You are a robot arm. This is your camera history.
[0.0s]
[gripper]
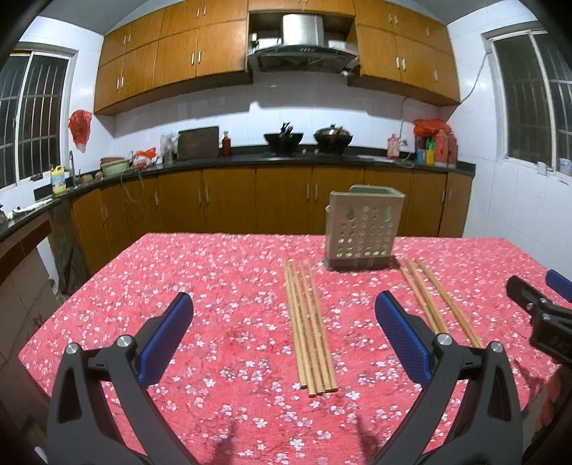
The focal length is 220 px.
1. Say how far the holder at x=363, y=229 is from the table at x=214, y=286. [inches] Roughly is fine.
about 10 inches
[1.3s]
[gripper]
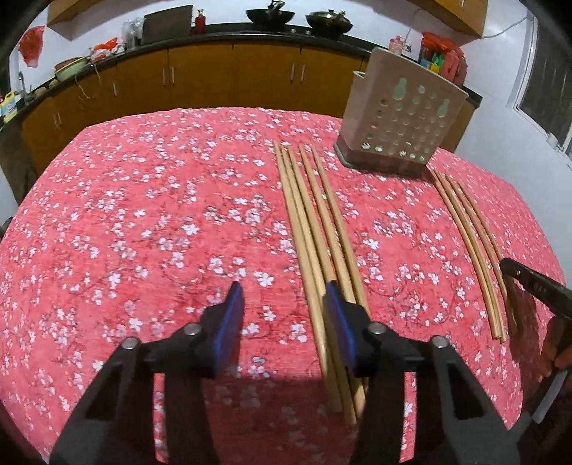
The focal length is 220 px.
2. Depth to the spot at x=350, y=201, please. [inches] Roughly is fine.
about 8 inches
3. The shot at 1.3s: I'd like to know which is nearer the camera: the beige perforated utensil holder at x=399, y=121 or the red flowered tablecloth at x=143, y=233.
the red flowered tablecloth
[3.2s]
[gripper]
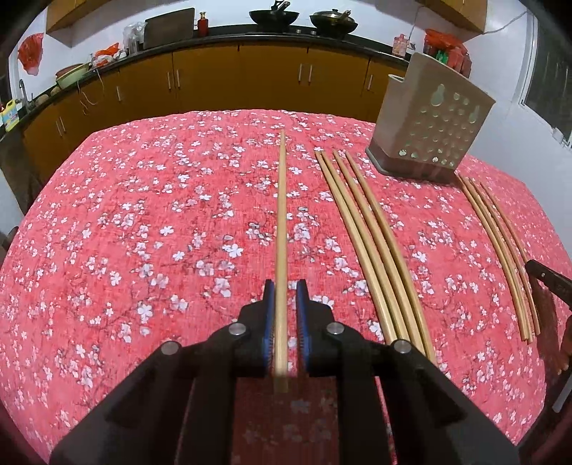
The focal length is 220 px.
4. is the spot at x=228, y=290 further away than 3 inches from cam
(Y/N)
Y
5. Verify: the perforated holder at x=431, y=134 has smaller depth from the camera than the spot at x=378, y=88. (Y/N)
Y
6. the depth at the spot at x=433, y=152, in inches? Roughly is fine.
about 8 inches
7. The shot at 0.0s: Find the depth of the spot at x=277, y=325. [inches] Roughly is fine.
about 10 inches
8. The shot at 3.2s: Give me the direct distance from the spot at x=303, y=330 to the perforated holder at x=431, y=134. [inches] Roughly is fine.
about 9 inches
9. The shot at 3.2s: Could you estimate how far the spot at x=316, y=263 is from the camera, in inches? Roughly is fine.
about 6 inches
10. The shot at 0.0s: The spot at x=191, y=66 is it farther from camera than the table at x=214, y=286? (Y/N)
Y
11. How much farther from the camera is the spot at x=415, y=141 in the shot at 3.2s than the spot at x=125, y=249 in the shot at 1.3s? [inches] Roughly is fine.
2 inches
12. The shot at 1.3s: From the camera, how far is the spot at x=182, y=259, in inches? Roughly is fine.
about 6 inches
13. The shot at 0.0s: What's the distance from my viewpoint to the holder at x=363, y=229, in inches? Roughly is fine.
about 14 inches
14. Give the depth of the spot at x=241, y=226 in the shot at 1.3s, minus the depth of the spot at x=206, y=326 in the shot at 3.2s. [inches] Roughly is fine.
2 inches
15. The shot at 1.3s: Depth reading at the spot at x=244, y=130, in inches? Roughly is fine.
about 10 inches
